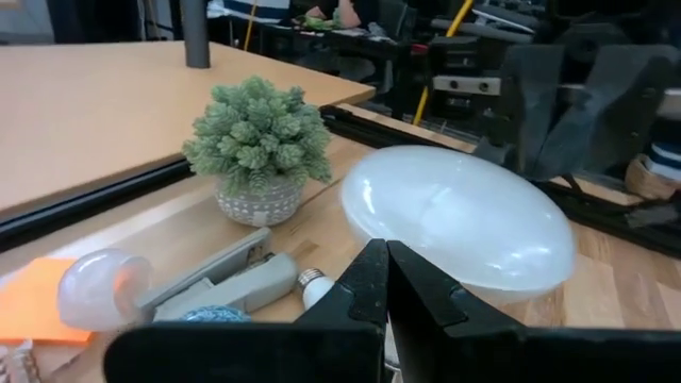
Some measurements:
When point <532, 305> and point <610, 153> are compared by distance to the camera, the closer is point <610, 153>.
Of point <131, 150> and point <97, 313>, the camera is farther from point <131, 150>.
Point <588, 153> appears at a camera distance of one hundred sixty-two millimetres.
Looking at point <265, 180> and point <401, 23>, what sits nearer the lens is point <265, 180>.
The real-world distance between point <131, 150> and point <265, 180> is approximately two hundred ninety-two millimetres.
Taking depth into account, point <97, 313> and point <588, 153> are two hundred ninety-four millimetres apart.
The straight-line distance between point <532, 305> and point <401, 23> is two thousand one hundred fourteen millimetres.
